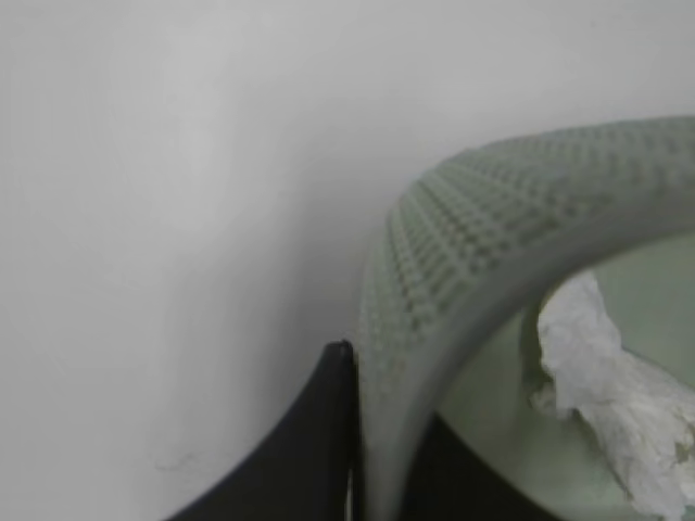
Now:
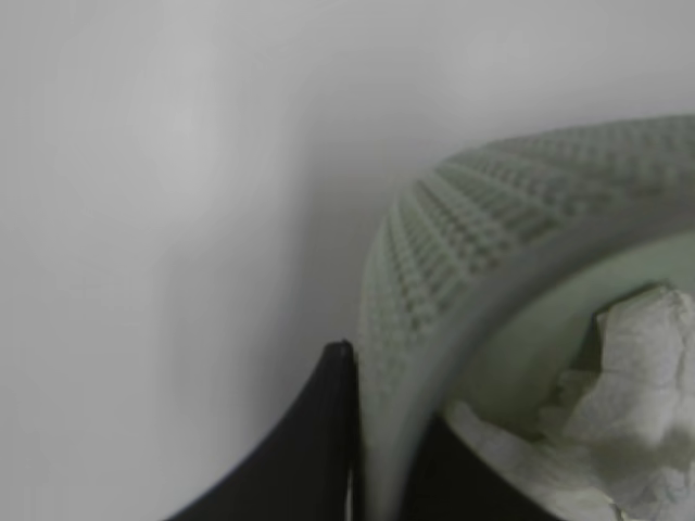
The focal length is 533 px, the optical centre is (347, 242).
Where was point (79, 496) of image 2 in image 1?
[164, 283]
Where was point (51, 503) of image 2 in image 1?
[137, 288]
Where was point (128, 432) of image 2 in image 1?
[214, 216]
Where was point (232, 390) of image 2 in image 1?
[310, 179]
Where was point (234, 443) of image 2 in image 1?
[309, 237]
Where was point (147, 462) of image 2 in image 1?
[229, 250]
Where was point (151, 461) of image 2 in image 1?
[233, 249]
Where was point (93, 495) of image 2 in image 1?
[177, 283]
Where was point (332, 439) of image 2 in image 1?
on the gripper
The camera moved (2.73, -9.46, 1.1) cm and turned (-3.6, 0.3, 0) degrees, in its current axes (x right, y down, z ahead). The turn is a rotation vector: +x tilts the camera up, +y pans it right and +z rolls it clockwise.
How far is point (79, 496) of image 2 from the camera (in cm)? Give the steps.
In image 1: (164, 283)
Lens distortion: small
Corrected for the turn = (164, 283) rotated by (3.6, -0.3, 0) degrees = (161, 249)
Parallax in y = 249 - 496 = -247 px
Pixels from centre = 249 - 242 = 7 px
Depth = (focal length * move down - pixels from centre * move ahead) / parallax = (533 * (-9.46) - 7 * 1.1) / (-247) = (-5042.18 - 7.7) / (-247) = -5049.88 / (-247) = 20.4 cm
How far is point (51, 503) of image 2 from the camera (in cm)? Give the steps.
In image 1: (137, 288)
Lens distortion: small
Corrected for the turn = (137, 288) rotated by (3.6, -0.3, 0) degrees = (134, 254)
Parallax in y = 254 - 503 = -249 px
Pixels from centre = 254 - 242 = 12 px
Depth = (focal length * move down - pixels from centre * move ahead) / parallax = (533 * (-9.46) - 12 * 1.1) / (-249) = (-5042.18 - 13.2) / (-249) = -5055.38 / (-249) = 20.3 cm
